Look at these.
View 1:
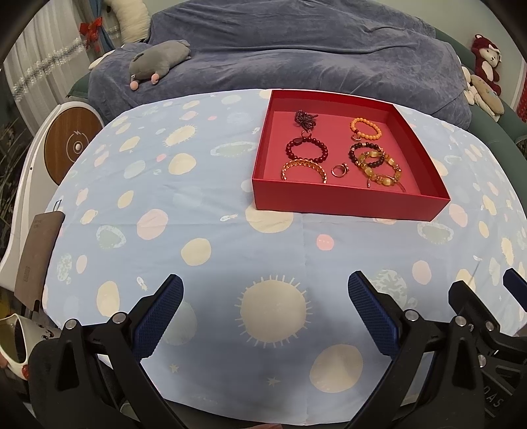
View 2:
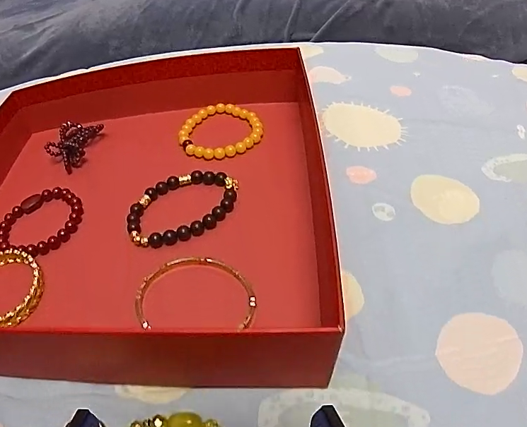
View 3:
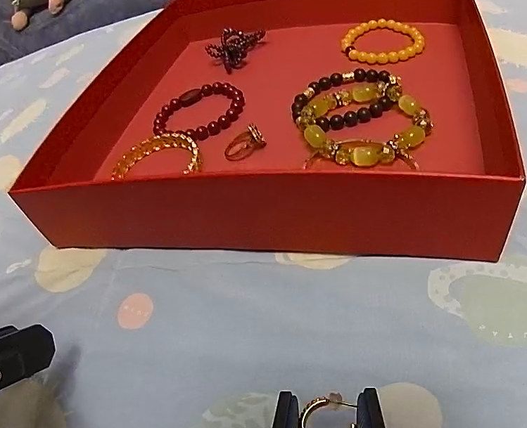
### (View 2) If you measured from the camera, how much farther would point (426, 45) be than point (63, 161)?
approx. 49.8cm

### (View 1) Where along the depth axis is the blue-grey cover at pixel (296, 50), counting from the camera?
approx. 84.8cm

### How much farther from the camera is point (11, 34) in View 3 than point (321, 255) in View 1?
79.7cm

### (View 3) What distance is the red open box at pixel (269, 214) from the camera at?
approx. 17.6cm

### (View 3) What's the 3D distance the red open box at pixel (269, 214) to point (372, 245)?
approx. 4.4cm

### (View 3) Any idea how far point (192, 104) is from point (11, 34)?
approx. 105.3cm

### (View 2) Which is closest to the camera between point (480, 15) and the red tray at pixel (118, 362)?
the red tray at pixel (118, 362)

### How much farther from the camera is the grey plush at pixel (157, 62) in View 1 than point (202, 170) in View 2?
41.9cm

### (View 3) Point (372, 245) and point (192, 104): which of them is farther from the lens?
point (192, 104)

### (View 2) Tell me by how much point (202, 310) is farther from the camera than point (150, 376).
approx. 3.8cm

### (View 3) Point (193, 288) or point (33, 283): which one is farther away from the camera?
point (33, 283)

